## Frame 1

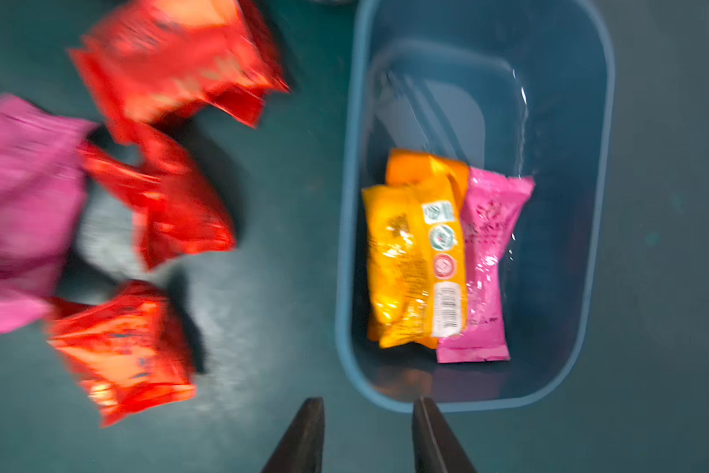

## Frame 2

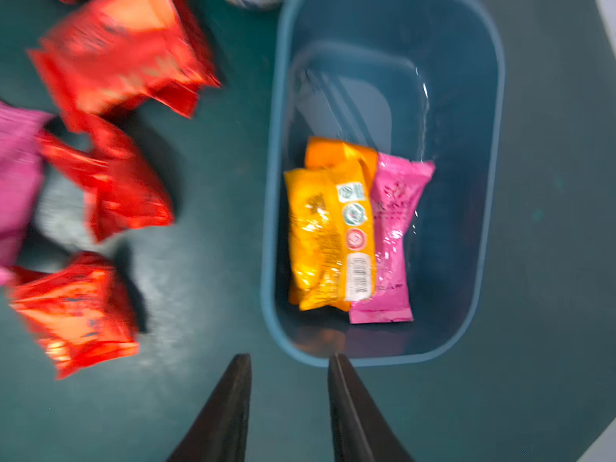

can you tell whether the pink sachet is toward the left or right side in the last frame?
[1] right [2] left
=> [1]
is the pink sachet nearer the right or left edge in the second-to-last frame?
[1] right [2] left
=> [1]
